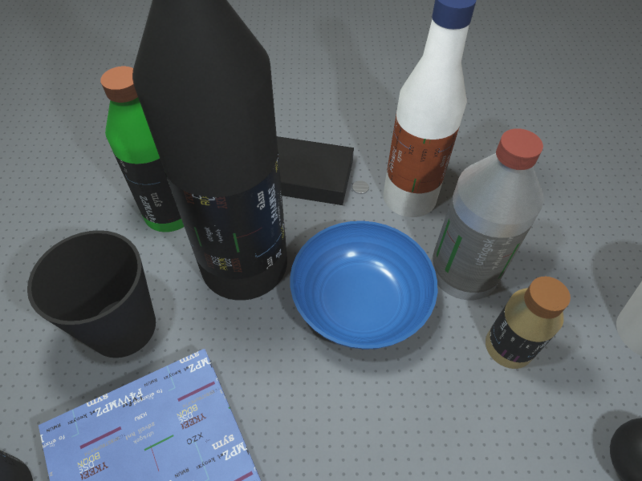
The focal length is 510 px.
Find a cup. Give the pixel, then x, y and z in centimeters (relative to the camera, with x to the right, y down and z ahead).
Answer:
(93, 289), at (-20.6, 4.4, 46.1)

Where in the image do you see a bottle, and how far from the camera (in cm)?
[527,322], 39.7 cm

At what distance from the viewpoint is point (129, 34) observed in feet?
2.438

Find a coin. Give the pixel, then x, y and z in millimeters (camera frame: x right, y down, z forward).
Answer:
(360, 187), at (45, -60, 574)

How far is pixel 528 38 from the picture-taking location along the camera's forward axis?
746 millimetres

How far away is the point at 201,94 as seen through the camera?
29.8 cm

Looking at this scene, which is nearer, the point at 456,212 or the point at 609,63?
the point at 456,212

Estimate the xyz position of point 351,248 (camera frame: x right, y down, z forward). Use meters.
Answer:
(0.030, 0.008, 0.512)

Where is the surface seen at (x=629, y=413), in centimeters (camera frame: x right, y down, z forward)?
(26.3, 14.7, 43.3)

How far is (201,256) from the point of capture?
1.458ft

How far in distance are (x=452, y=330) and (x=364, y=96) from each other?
341 millimetres

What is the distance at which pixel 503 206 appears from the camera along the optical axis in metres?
0.389

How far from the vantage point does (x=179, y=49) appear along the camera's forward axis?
0.938ft

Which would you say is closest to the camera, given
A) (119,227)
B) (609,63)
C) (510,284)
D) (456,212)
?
(456,212)

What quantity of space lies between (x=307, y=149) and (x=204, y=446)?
1.090ft

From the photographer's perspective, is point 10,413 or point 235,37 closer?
point 235,37

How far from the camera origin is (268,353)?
18.16 inches

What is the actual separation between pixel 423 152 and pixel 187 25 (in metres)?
0.259

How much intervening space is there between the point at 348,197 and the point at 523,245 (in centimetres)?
19.2

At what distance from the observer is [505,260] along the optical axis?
0.442m
